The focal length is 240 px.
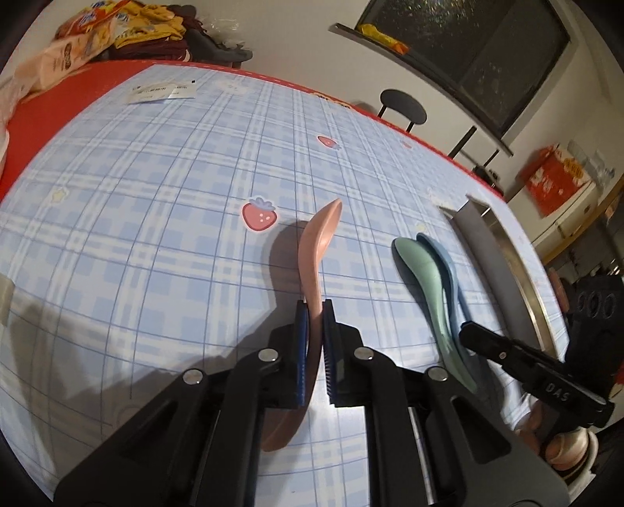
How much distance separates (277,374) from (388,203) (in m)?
0.211

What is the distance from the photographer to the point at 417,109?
35.16 inches

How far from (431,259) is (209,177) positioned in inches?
7.25

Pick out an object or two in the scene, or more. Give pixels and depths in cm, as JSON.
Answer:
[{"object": "paper slip", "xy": [162, 91], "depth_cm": 20.0}, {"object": "black chair", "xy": [404, 105], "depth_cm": 90.3}, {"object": "pink spoon", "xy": [318, 238], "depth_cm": 13.2}]

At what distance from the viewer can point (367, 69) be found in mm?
901

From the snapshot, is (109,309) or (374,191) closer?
(109,309)

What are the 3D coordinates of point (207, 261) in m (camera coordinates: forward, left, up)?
(0.125, 0.058, -0.006)

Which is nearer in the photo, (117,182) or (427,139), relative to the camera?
(117,182)

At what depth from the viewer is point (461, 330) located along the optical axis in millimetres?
151

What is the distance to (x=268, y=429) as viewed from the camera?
8.6cm

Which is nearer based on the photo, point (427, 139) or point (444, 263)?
point (444, 263)

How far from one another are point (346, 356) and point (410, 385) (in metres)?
0.026

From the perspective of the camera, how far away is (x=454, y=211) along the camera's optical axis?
31.9 cm

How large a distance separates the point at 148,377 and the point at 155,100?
282mm

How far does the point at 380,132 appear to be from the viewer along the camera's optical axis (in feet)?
1.253

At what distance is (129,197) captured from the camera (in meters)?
0.123

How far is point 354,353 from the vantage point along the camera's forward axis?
0.079 meters

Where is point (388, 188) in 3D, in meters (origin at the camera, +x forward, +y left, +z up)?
(0.260, -0.088, 0.071)
